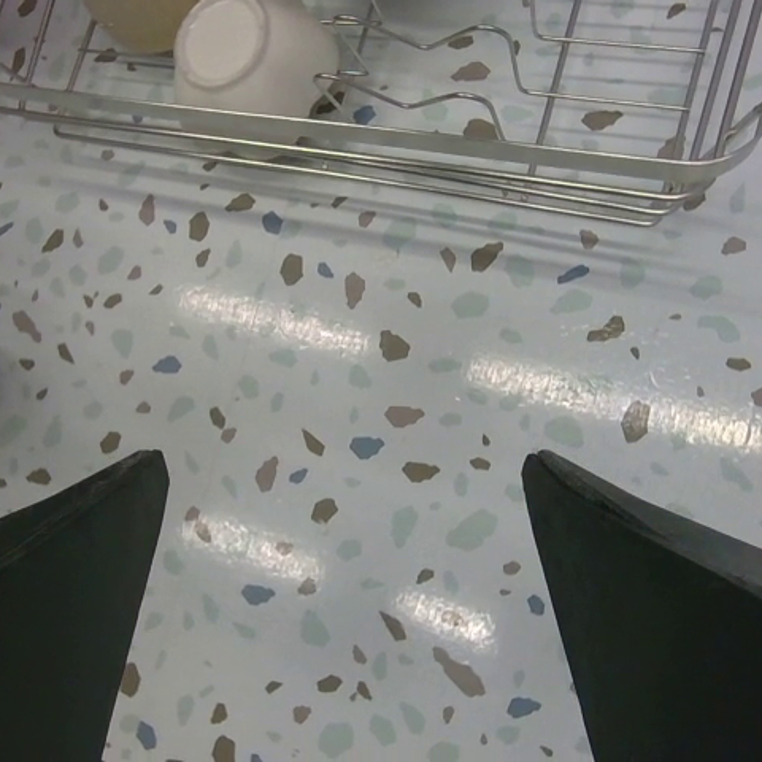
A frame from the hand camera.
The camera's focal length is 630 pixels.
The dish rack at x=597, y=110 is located 27.8 cm from the end effector's fingertips.
